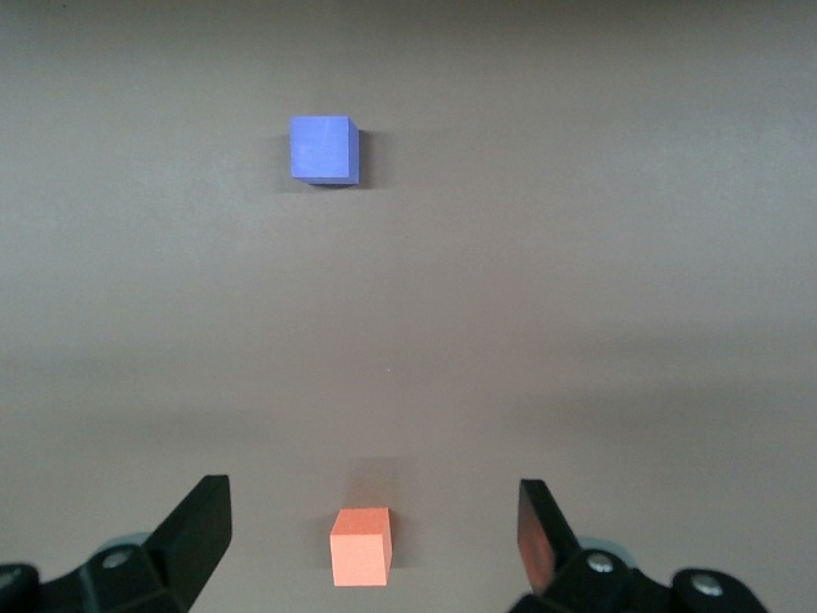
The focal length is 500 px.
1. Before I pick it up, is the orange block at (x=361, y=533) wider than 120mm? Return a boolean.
False
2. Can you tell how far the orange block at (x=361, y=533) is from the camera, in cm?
About 56.2cm from the camera.
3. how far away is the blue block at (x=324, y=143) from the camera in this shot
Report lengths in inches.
About 19.5in.
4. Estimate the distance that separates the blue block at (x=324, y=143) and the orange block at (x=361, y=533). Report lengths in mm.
428mm
